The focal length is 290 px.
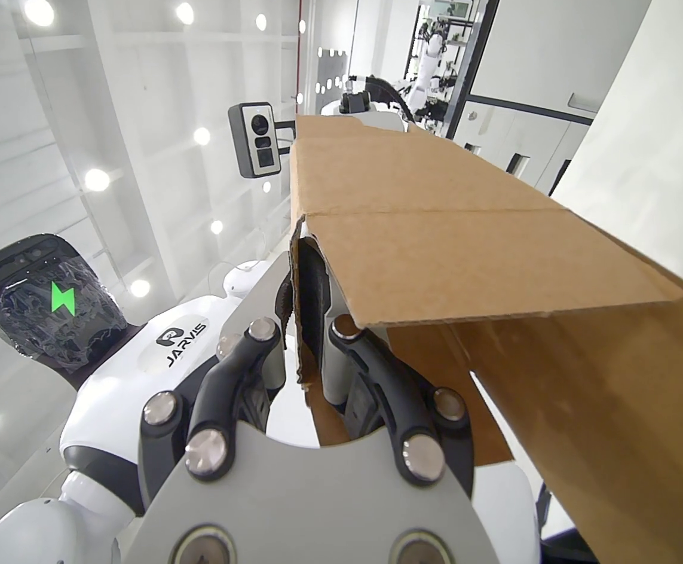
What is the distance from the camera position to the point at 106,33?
102.26 inches

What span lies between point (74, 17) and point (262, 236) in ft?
16.003

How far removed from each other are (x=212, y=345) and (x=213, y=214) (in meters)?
5.516

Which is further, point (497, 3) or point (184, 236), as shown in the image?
point (184, 236)

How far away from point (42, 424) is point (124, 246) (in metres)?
2.348

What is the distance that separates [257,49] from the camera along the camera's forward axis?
5.161m

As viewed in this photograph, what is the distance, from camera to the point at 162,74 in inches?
140.03

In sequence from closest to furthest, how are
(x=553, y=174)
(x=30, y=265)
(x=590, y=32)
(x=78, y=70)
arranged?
(x=30, y=265), (x=590, y=32), (x=553, y=174), (x=78, y=70)

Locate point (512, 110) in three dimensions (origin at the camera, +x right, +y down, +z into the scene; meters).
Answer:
(0.444, -0.443, 0.718)

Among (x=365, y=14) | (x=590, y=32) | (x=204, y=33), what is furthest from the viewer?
(x=365, y=14)

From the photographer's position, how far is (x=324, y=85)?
686.2 centimetres

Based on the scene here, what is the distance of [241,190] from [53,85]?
3.426m

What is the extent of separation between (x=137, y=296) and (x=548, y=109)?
197.80 inches

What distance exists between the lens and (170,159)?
160.33 inches

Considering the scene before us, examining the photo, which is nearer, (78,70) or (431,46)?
(431,46)

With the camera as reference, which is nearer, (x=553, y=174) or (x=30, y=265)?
(x=30, y=265)

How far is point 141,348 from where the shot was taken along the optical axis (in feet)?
1.150

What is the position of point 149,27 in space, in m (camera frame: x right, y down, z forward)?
(-2.533, -3.346, 3.191)

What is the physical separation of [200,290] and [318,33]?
665.3cm

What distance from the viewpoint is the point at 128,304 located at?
397.2 cm

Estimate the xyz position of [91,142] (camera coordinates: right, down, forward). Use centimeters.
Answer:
(-303.1, -166.8, 303.8)

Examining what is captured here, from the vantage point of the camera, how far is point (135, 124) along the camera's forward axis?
3253mm

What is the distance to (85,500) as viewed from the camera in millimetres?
287
